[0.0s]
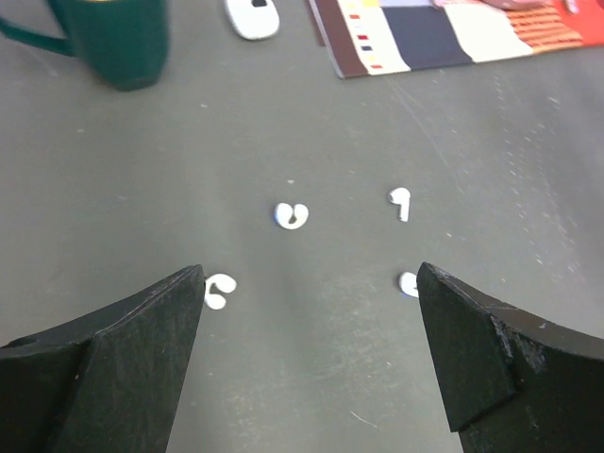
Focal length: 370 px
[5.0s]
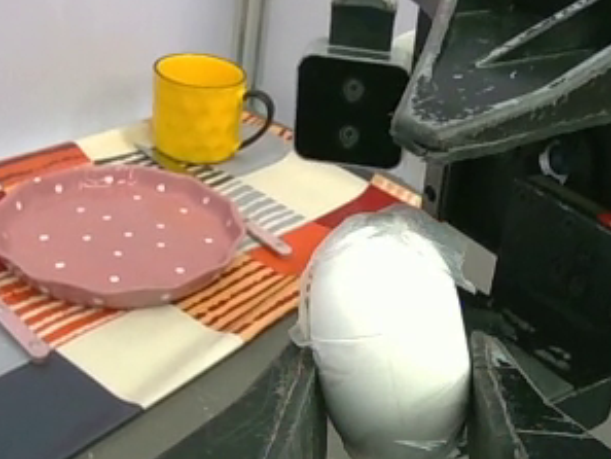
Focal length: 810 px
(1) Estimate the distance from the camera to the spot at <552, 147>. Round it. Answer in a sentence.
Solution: The spot at <552, 147> sits about 9 in away.
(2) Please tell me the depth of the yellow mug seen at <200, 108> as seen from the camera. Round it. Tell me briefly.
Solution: About 31 in from the camera.
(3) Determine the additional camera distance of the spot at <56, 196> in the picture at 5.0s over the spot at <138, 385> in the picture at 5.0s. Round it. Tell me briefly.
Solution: 7 in behind.
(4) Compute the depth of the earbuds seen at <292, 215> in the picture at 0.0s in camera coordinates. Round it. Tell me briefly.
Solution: Approximately 13 in.
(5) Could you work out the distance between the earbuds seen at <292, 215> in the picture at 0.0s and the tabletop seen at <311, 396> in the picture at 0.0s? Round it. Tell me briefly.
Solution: Approximately 6 in.
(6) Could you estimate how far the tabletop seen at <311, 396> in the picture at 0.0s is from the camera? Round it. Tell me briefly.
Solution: Looks like 12 in.
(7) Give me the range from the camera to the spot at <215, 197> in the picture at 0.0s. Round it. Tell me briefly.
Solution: Depth: 13 in.
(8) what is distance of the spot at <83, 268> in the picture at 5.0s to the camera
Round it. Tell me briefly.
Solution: Somewhere near 25 in.
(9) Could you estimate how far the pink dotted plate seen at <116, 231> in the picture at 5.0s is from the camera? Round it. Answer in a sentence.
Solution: The depth is 27 in.
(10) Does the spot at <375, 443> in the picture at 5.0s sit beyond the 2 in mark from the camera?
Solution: Yes.
